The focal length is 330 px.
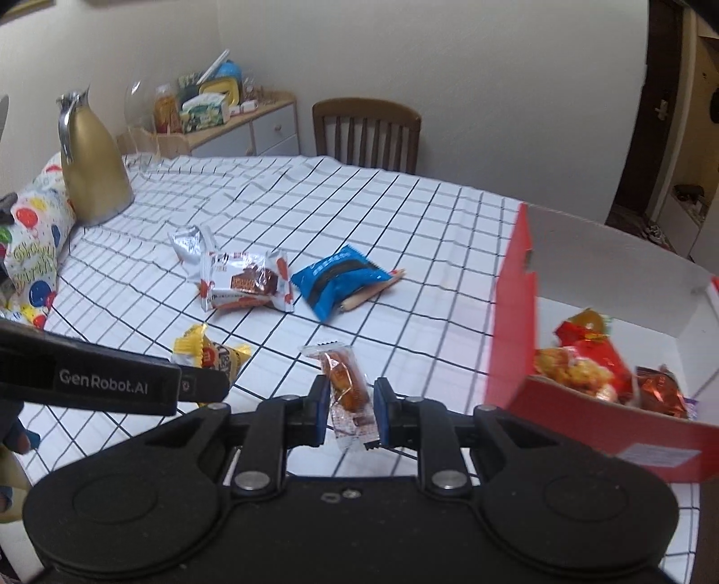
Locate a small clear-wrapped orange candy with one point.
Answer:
(348, 393)

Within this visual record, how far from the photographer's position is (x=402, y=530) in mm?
45

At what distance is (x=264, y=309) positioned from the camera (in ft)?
1.06

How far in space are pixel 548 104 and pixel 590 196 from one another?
36.8 cm

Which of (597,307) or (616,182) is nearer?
(597,307)

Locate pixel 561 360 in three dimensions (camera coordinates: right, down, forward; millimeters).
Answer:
(151, 39, 205)

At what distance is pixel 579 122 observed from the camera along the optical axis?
0.79 meters

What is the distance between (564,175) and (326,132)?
2.901ft

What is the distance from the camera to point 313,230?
0.42m

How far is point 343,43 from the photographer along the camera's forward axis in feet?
2.90

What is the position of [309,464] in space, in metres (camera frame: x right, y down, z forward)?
(-0.030, 0.111, 0.214)

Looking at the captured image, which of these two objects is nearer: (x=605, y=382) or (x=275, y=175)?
(x=605, y=382)

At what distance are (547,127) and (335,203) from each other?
0.88 m

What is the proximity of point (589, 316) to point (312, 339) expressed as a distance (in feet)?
0.88

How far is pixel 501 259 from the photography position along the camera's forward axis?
376mm

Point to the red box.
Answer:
(512, 315)

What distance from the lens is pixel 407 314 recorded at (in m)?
0.32

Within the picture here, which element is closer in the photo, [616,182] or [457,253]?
[457,253]

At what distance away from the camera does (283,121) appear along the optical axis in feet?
3.48
